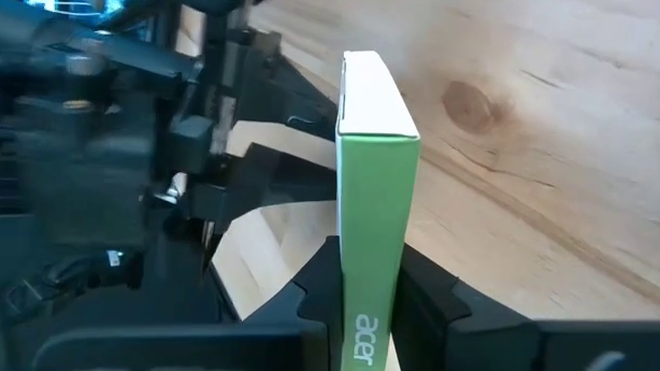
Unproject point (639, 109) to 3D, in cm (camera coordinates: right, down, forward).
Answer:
(9.3, -2.3, 10.2)

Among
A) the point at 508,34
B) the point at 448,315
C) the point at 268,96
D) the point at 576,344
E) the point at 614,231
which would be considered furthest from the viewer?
the point at 268,96

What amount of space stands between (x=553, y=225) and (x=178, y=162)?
144 millimetres

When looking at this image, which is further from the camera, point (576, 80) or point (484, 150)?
point (484, 150)

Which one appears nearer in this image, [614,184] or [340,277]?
[340,277]

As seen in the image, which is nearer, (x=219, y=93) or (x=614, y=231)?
(x=614, y=231)

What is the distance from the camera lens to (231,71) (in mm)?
148

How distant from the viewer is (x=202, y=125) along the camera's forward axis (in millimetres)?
144

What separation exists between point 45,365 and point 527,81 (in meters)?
0.149

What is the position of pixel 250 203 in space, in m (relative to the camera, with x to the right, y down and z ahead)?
(-0.038, 0.009, 0.171)

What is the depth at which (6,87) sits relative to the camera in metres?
0.119

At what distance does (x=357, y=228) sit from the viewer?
0.236 feet

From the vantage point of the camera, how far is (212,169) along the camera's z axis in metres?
0.162

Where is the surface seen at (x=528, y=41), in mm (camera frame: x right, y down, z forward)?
(73, -53, 127)

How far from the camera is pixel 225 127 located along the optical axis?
0.521ft

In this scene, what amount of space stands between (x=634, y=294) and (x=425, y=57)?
0.397 ft

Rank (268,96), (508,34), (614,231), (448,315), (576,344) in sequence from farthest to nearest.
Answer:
(268,96) → (508,34) → (614,231) → (448,315) → (576,344)

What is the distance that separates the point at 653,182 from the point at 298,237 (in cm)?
19.3

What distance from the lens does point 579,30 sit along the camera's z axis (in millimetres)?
114

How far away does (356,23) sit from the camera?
7.99 inches

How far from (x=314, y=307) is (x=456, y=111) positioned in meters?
0.118

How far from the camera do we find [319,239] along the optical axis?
229 mm
